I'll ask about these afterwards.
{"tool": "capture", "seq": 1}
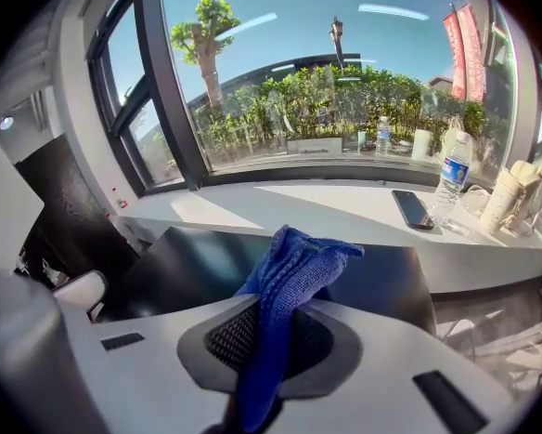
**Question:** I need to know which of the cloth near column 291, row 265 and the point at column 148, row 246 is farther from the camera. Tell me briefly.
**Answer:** Farther: the point at column 148, row 246

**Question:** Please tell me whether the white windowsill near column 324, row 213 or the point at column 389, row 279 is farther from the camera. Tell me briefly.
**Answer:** The white windowsill near column 324, row 213, by depth.

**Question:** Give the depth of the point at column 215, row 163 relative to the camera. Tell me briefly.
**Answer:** 29.5 inches.

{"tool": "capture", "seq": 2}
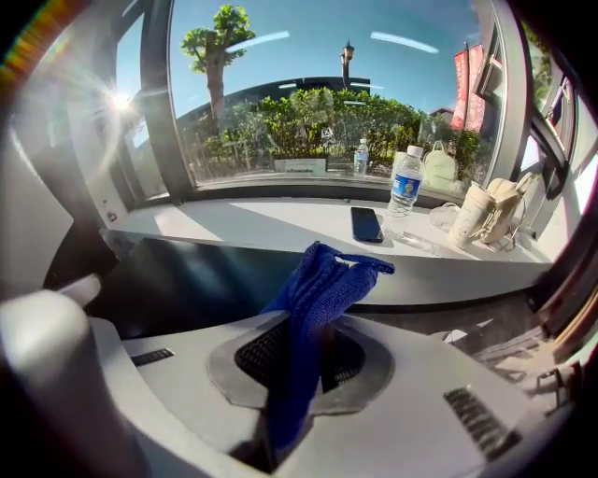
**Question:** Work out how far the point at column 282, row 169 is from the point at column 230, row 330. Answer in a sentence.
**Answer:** I get 26.0 inches.

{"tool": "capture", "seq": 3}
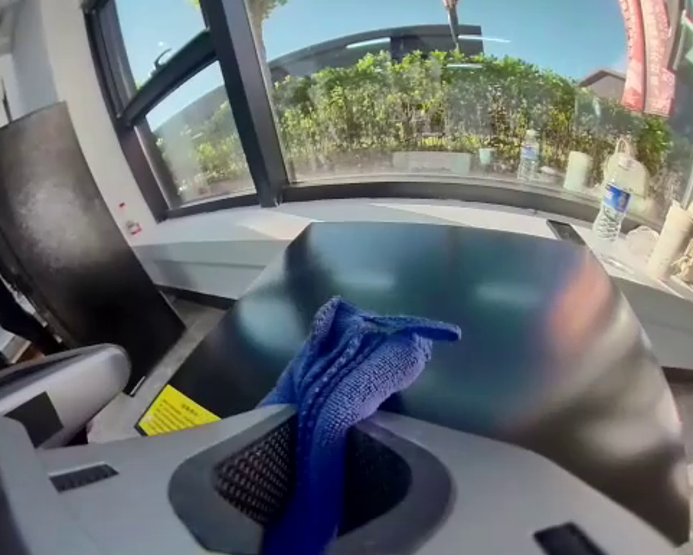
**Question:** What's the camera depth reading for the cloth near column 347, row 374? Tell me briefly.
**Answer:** Close to 3.4 inches.

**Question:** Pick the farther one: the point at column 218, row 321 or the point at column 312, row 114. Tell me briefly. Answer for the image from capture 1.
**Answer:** The point at column 312, row 114.

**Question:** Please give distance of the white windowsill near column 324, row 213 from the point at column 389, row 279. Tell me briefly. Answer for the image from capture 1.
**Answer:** About 10.5 inches.

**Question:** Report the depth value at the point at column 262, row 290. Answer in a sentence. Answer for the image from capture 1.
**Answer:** It's about 3.6 inches away.

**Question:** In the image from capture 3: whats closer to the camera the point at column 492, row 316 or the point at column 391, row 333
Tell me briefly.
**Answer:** The point at column 391, row 333.

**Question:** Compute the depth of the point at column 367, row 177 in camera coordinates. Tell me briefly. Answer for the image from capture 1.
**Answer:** Close to 17.9 inches.

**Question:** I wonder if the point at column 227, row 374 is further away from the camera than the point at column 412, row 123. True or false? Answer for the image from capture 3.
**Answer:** false

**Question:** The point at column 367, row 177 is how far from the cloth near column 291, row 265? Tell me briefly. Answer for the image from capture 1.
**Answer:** Around 20.9 inches, point to point.

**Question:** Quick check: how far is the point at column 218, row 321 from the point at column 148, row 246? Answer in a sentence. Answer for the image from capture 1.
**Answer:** That's roughly 58.0 inches.

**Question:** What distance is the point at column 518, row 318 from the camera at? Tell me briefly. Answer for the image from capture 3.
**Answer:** 6.7 inches or so.

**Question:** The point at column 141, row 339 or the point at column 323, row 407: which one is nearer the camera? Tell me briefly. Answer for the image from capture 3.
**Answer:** The point at column 323, row 407, I think.

